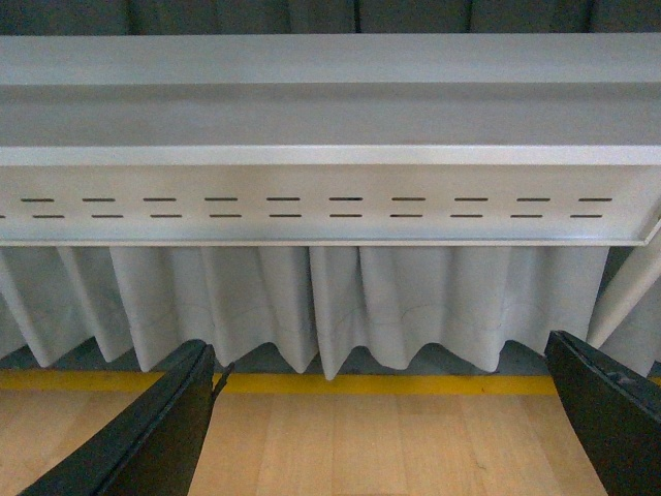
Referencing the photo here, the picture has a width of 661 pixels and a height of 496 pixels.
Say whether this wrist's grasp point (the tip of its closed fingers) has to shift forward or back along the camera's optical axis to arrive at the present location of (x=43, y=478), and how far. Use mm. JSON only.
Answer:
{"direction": "back", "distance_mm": 39}

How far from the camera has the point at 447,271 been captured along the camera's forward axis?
744 millimetres

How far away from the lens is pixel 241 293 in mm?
751

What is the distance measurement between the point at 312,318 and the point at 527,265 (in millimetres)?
394

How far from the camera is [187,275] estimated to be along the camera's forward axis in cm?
75.5

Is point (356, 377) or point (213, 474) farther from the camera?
point (356, 377)

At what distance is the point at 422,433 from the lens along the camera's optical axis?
2.407ft

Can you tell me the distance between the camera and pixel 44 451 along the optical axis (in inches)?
28.26

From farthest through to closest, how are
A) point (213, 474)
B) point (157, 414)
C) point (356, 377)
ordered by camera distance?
point (356, 377) → point (213, 474) → point (157, 414)

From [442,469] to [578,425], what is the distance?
26.86 inches

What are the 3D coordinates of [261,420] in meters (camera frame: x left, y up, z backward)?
(0.129, -0.311, -0.762)

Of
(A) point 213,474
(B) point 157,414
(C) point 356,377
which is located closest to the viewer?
(B) point 157,414

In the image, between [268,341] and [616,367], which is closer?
[616,367]

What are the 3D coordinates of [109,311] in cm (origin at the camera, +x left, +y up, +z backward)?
(42.0, -11.1, -77.5)

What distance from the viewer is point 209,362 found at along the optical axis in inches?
3.78

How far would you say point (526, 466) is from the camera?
2.220ft

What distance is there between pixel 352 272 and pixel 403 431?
304 mm

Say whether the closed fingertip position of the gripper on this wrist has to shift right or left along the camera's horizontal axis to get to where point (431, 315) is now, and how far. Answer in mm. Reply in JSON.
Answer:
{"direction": "right", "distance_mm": 179}

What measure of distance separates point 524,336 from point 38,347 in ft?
2.926

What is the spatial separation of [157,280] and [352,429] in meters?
0.439

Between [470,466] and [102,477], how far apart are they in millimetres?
747

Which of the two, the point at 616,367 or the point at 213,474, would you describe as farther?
the point at 213,474

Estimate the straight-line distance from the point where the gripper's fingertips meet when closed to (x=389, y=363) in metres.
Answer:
0.714

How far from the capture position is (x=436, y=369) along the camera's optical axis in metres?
0.849

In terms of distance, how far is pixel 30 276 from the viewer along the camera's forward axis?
72.1cm

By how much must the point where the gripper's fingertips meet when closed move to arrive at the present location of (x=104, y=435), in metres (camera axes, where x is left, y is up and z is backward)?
(0.047, -0.009, 0.031)

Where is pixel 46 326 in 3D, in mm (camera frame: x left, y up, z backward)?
(532, -137, -762)
